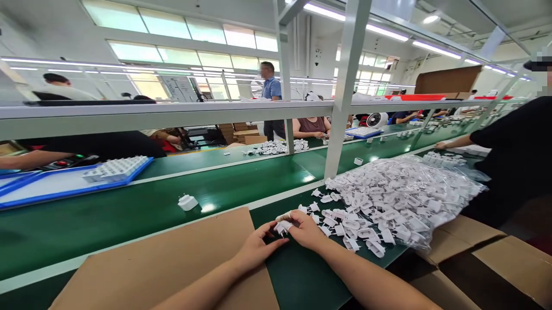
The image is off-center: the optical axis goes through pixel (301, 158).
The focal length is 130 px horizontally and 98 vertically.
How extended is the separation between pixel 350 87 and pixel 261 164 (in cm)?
67.2

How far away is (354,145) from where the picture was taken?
4.527ft

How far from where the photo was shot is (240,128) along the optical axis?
10.111ft

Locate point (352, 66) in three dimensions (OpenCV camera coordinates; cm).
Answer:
(13.4, -31.9, 35.4)

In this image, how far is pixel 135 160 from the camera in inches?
31.15

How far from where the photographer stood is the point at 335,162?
573 millimetres

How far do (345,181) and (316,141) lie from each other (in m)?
0.813

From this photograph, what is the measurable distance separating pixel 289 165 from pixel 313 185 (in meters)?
0.307

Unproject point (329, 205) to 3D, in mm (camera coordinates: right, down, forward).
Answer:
(106, 241, 510)

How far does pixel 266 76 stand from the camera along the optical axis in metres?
1.902

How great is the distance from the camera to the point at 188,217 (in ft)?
1.669

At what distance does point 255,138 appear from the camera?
1.755m

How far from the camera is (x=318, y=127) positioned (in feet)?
4.637

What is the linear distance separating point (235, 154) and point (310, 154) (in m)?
0.564

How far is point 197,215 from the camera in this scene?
53.0cm

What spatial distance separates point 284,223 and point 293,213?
4.1 cm

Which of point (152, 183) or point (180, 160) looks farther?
point (180, 160)

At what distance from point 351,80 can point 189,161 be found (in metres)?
1.142

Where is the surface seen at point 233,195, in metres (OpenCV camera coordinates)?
(-0.335, 0.256, 0.670)
